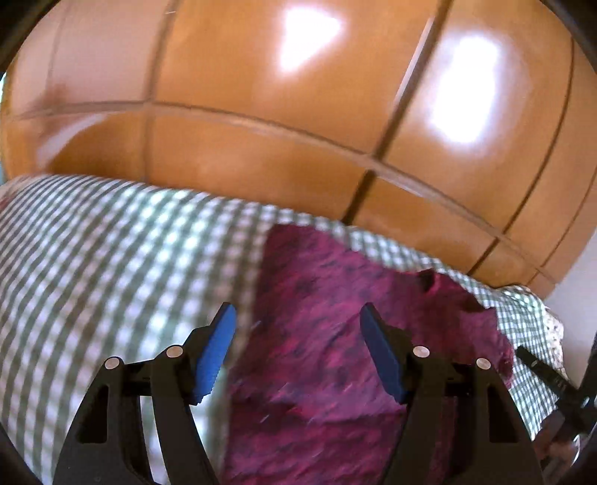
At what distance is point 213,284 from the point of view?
0.827ft

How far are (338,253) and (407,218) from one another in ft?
0.688

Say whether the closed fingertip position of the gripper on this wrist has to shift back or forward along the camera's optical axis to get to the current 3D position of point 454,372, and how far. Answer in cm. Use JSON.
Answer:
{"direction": "back", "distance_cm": 6.8}

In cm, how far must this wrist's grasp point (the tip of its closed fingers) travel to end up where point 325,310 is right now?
11.4

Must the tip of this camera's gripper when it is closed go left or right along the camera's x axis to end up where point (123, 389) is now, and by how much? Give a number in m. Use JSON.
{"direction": "left", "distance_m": 0.060}

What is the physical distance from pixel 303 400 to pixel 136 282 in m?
0.217

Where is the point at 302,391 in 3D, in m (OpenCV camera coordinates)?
(0.003, 0.118, 0.168)

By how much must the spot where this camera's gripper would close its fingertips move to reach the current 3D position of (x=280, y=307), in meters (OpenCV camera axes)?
(-0.018, 0.022, 0.093)

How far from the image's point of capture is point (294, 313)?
0.224m

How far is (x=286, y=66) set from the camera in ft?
0.840

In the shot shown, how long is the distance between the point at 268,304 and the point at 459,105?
426 mm

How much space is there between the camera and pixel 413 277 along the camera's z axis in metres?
0.341

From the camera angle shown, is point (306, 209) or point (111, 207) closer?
point (111, 207)

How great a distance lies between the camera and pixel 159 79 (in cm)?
24.8

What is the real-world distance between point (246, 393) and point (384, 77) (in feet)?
1.387

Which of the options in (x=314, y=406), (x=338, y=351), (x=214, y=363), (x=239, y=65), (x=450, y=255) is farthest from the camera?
(x=450, y=255)

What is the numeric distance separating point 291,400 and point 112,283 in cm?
22.9

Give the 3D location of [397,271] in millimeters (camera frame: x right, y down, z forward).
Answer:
(152, 33, 336)

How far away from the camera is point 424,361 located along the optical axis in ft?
0.216

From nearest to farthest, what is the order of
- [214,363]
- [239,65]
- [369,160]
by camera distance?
[214,363]
[239,65]
[369,160]

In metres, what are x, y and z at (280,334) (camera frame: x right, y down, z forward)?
(-0.018, 0.077, 0.203)

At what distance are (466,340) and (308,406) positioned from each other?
24.6 centimetres

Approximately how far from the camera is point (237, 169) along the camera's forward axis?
0.366 metres

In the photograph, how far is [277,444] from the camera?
131 mm

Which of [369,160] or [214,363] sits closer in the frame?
[214,363]

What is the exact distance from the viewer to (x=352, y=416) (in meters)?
0.160

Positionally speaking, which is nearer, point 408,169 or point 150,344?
point 150,344
